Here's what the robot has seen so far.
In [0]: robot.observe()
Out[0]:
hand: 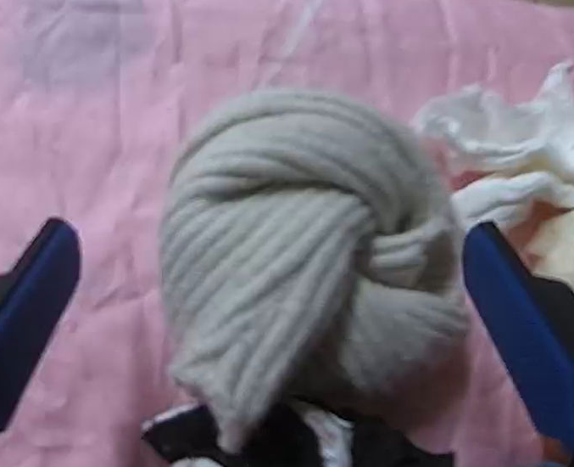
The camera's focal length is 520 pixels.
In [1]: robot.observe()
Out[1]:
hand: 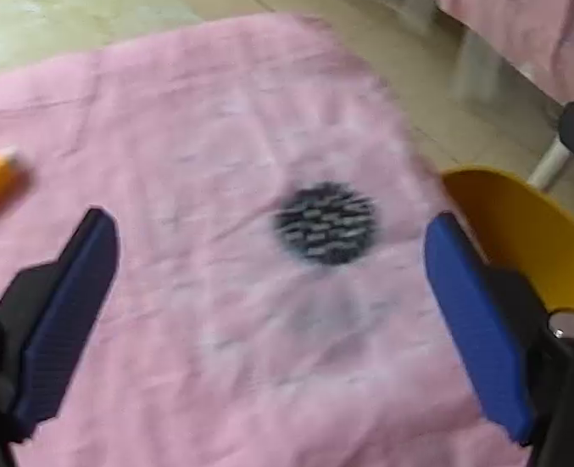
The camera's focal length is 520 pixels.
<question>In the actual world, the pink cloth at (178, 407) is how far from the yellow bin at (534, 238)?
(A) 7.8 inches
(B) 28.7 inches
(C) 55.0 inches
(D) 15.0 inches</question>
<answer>D</answer>
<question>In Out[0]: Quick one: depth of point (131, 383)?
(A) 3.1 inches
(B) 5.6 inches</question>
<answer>B</answer>
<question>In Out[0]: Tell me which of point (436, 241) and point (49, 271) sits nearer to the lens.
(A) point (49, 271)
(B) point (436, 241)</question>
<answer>A</answer>
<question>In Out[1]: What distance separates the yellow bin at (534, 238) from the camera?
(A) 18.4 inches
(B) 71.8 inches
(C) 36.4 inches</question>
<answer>A</answer>
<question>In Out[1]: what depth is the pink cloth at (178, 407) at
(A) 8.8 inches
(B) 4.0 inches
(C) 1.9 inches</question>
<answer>A</answer>
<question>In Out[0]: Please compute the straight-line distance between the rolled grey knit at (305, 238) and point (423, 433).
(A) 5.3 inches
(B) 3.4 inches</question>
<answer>B</answer>
